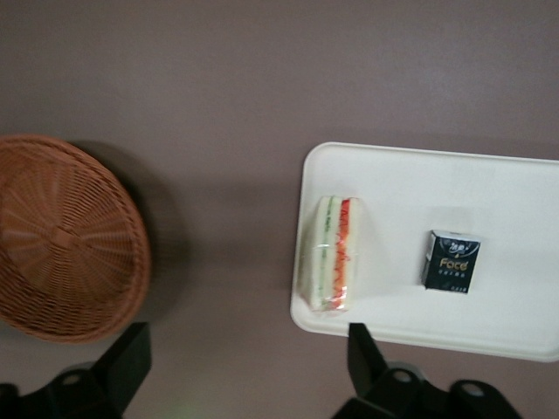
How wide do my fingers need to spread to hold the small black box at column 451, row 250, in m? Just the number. 0.055
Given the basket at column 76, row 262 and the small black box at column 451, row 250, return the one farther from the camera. basket
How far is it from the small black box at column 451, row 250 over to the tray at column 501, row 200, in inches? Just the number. 3.6
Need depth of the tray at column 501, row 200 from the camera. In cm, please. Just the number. 41.7
